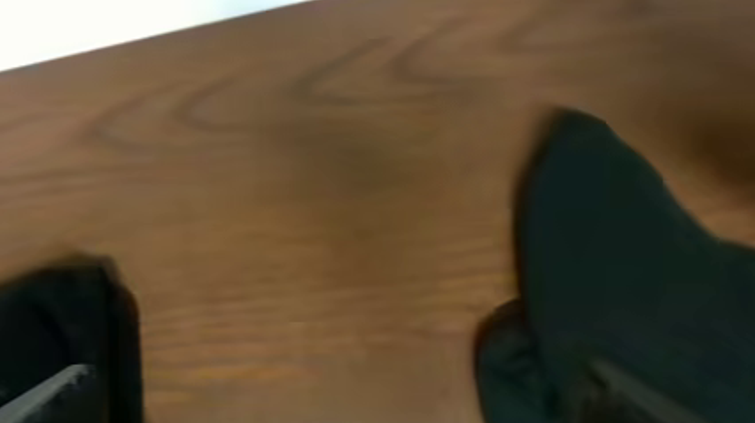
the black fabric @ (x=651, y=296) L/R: Right
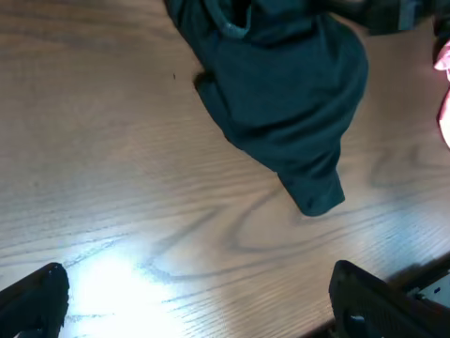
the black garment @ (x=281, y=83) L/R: Right
